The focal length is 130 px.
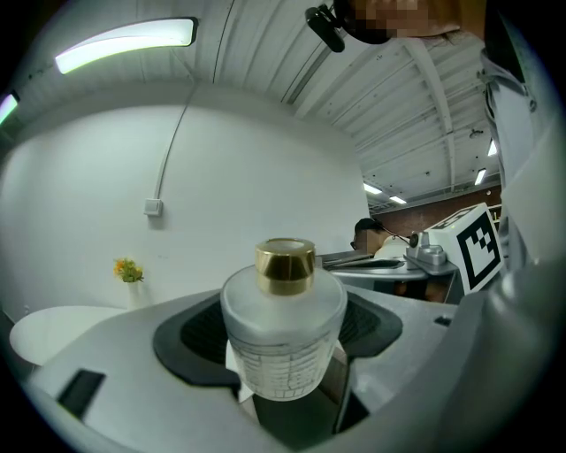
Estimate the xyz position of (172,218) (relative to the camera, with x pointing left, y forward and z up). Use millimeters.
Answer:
(621, 614, 40)

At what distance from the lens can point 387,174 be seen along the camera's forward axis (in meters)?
2.612

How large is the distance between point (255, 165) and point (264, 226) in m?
0.439

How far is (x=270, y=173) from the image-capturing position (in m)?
0.932

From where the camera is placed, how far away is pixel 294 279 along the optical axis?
0.077 m

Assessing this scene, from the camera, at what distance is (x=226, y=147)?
0.806 m

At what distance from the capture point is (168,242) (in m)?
0.590

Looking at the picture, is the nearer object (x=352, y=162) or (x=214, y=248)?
(x=214, y=248)

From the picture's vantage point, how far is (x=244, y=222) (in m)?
0.805

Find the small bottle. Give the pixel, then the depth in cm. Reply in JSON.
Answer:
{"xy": [283, 332], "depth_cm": 6.5}

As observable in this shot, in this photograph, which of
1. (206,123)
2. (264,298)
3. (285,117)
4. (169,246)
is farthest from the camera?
(285,117)

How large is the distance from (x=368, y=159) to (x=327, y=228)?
2.086m

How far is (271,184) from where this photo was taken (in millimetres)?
924

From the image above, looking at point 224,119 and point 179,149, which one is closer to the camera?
point 179,149

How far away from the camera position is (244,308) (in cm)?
7.7

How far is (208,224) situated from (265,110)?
113.1cm

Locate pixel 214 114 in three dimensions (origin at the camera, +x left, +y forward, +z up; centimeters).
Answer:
(53.2, 78.1, 85.1)

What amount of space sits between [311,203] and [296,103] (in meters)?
1.154
